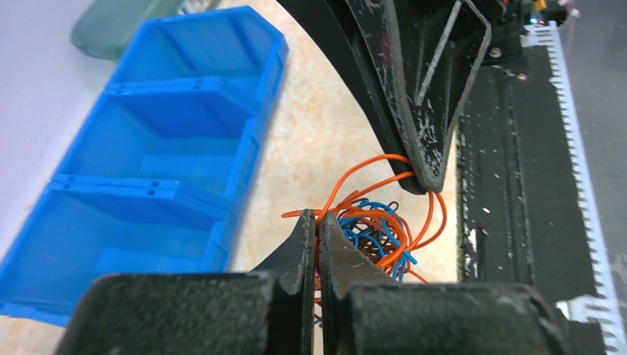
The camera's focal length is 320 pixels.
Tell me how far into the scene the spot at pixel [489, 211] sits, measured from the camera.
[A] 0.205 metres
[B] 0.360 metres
B
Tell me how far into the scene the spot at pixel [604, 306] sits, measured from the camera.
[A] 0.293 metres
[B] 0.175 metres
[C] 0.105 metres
A
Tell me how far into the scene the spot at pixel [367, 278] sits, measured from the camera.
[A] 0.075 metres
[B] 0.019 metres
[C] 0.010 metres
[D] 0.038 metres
A
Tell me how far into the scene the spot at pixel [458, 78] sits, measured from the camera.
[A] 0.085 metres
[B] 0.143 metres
B
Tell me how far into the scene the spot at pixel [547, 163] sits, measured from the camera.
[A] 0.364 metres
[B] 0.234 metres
A
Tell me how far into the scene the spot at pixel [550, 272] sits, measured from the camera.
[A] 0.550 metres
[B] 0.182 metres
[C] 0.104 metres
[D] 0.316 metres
D
